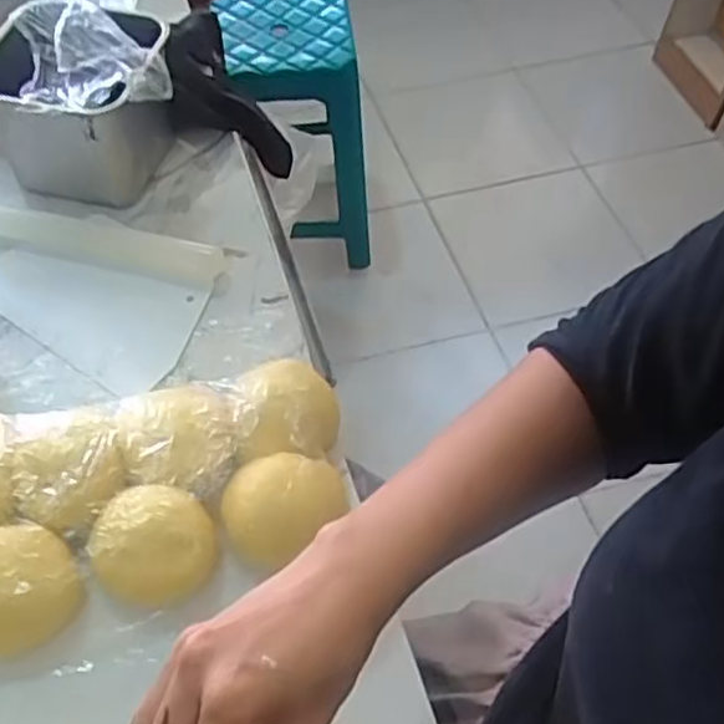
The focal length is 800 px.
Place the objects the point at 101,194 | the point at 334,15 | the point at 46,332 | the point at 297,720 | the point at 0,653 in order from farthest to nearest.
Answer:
the point at 334,15 → the point at 101,194 → the point at 46,332 → the point at 0,653 → the point at 297,720

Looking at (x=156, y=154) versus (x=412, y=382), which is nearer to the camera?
(x=156, y=154)

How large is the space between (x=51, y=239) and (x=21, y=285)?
0.05 m

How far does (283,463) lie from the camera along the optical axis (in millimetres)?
496

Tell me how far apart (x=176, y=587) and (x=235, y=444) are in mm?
93

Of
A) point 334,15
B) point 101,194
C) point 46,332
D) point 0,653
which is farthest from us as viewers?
point 334,15

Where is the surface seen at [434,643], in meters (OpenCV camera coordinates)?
(0.052, 0.205, 0.576)

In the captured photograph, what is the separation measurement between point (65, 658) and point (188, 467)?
133mm

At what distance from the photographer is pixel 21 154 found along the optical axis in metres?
0.64

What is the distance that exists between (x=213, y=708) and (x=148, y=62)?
50.0 cm

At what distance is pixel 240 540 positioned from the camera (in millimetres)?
468

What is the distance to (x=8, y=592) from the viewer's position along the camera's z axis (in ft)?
1.42

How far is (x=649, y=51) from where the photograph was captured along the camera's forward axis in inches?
85.14

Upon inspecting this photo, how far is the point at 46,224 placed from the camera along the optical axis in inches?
25.10

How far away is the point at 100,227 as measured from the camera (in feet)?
2.11

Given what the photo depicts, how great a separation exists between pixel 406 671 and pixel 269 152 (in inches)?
20.39

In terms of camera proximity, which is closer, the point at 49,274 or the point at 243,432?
the point at 243,432

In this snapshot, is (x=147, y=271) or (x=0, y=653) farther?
(x=147, y=271)

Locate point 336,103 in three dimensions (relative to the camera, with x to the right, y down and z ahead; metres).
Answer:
(-0.049, -0.457, 1.454)

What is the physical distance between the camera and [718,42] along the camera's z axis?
203.1 cm

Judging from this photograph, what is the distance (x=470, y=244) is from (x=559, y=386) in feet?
5.01

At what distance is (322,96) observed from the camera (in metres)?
1.44

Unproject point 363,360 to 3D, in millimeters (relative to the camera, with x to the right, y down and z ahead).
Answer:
(1, -2, 1585)
